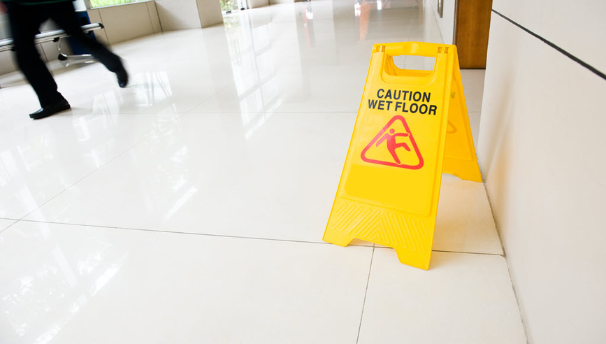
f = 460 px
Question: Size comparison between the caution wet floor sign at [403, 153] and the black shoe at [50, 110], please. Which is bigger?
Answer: caution wet floor sign

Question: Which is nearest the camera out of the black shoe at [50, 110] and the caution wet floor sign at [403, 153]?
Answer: caution wet floor sign

